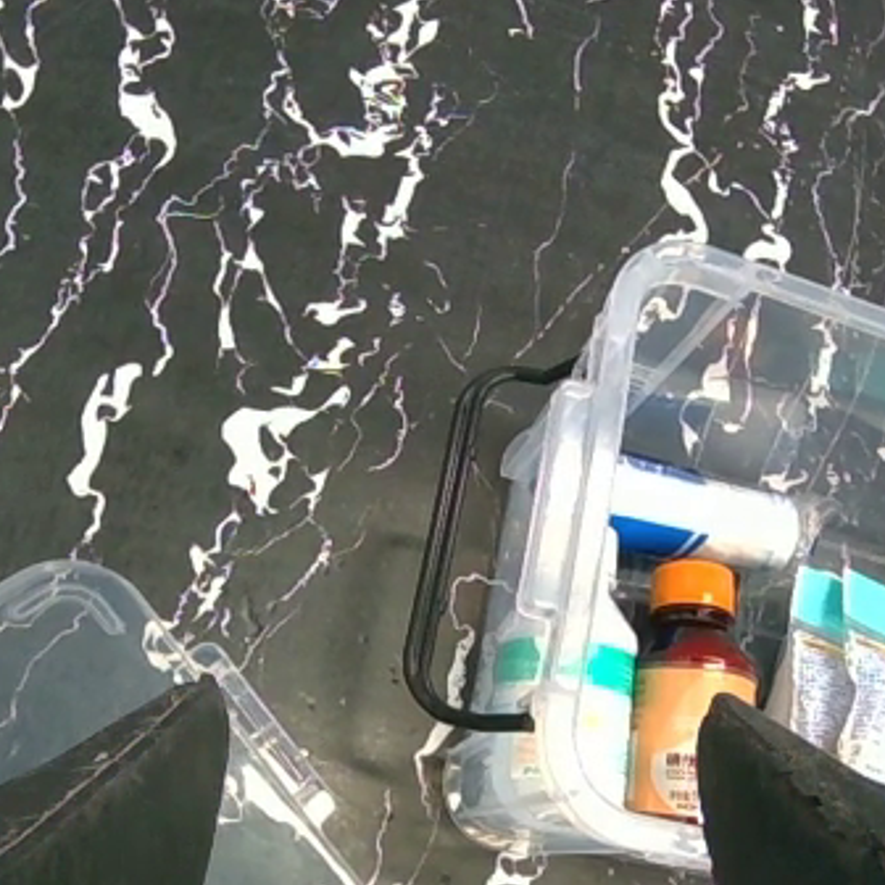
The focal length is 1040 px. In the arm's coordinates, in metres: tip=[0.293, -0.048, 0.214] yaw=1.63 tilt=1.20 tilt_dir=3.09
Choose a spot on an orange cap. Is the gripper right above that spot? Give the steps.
Orange cap: pixel (688, 580)
Where the gripper would land: (296, 828)
Error right in the image: about 0.125 m
Error up in the image: about 0.084 m
Image right, in the arm's axes = (cos(yaw), sin(yaw)) = (cos(1.63), sin(1.63)) = (-0.059, 0.998)
Image up, in the arm's axes = (-sin(yaw), cos(yaw)) = (-0.998, -0.059)
Move = error right * image right + error up * image up = 0.125 * (-0.059, 0.998) + 0.084 * (-0.998, -0.059) = (-0.091, 0.120) m
Target = tip + move = (0.293, -0.048) + (-0.091, 0.120) = (0.202, 0.072) m
Distance to move = sqrt((-0.091)^2 + 0.120^2) = 0.151 m
Lined up (within 0.02 m)? 0.151 >= 0.02, so no
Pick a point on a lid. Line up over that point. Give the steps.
Lid: pixel (51, 657)
Where the gripper would land: (296, 828)
Error right in the image: about -0.080 m
Error up in the image: about 0.051 m
Image right, in the arm's axes = (cos(yaw), sin(yaw)) = (cos(1.63), sin(1.63)) = (-0.059, 0.998)
Image up, in the arm's axes = (-sin(yaw), cos(yaw)) = (-0.998, -0.059)
Move = error right * image right + error up * image up = -0.080 * (-0.059, 0.998) + 0.051 * (-0.998, -0.059) = (-0.046, -0.083) m
Target = tip + move = (0.293, -0.048) + (-0.046, -0.083) = (0.247, -0.131) m
Distance to move = sqrt((-0.046)^2 + (-0.083)^2) = 0.095 m
Lined up before moving (within 0.02 m)? 0.095 >= 0.02, so no
